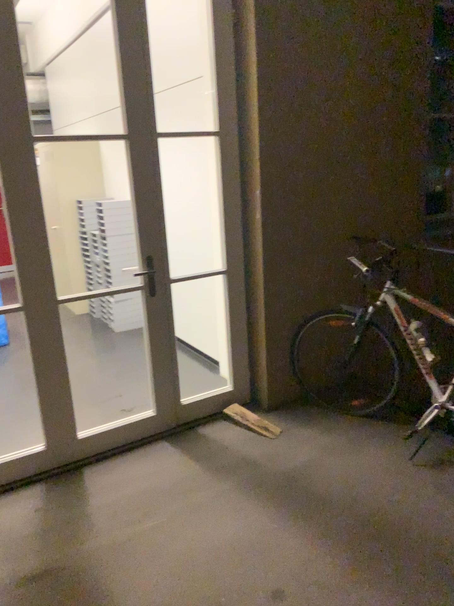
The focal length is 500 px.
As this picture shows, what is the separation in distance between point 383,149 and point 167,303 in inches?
67.8

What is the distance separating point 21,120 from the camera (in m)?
2.34

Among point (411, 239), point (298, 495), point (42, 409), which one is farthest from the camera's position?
point (411, 239)

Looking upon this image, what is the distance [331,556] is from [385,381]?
5.44ft

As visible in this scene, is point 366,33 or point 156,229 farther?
point 366,33

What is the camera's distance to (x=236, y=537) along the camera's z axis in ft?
6.99

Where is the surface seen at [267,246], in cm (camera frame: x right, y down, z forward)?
(24, -29, 297)

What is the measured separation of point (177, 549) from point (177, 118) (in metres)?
3.04

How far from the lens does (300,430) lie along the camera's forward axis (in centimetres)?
294

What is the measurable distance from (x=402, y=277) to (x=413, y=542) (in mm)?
1912

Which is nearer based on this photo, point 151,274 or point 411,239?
point 151,274

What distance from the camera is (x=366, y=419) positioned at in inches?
118

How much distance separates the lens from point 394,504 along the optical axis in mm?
2270

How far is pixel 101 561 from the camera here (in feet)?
6.74

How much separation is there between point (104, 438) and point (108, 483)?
0.97 ft

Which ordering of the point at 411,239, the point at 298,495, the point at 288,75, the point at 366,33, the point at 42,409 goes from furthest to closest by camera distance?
the point at 411,239 → the point at 366,33 → the point at 288,75 → the point at 42,409 → the point at 298,495

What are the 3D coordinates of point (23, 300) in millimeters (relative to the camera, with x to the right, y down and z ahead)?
(-987, 21, 2461)

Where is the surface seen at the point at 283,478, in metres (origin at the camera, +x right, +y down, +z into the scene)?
(0.29, 0.90, 2.51)

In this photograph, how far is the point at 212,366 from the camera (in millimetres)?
3625

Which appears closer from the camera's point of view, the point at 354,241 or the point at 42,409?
the point at 42,409

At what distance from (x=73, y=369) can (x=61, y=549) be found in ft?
5.56

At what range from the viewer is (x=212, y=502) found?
7.77 feet

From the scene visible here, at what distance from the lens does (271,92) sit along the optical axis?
2.78 meters
